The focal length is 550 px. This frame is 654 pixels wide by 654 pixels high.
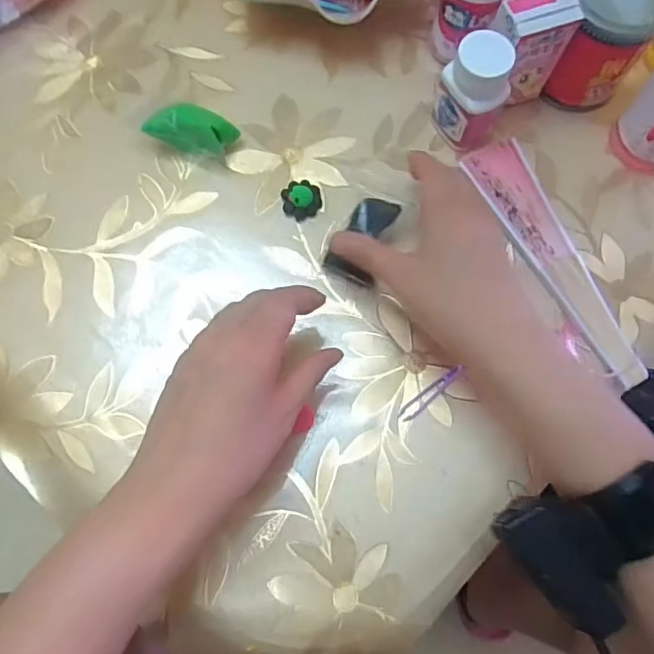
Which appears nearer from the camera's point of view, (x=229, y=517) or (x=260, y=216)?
(x=229, y=517)

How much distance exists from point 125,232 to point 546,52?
34.0 centimetres

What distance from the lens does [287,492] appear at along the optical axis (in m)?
0.377

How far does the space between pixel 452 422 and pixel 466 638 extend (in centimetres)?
48.4

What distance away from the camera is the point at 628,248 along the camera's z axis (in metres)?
0.426

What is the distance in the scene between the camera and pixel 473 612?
72.2 centimetres

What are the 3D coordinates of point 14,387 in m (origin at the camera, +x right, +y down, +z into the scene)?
(-0.224, 0.043, 0.396)

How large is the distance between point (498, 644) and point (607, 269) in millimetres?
532

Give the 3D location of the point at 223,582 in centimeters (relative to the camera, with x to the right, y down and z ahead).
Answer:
(-6.8, 16.7, 36.1)

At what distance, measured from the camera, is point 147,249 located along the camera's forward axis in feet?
1.396

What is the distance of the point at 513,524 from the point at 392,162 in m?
0.282

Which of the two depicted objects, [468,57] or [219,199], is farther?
[219,199]

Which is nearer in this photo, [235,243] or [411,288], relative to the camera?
[411,288]

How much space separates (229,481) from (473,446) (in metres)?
0.189

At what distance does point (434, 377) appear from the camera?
1.288 ft

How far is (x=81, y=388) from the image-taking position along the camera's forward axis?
15.69 inches

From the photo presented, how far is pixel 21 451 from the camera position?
15.16 inches

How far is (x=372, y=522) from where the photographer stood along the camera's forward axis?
1.219ft

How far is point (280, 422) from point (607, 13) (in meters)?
0.349

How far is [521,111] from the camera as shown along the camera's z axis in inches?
17.99

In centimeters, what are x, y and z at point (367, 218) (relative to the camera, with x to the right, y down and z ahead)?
(2.9, -7.8, 39.5)

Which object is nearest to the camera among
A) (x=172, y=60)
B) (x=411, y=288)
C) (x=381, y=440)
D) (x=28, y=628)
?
(x=28, y=628)

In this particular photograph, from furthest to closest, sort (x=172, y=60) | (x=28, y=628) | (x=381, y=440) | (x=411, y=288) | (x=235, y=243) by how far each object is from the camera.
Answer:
(x=172, y=60) → (x=235, y=243) → (x=381, y=440) → (x=411, y=288) → (x=28, y=628)
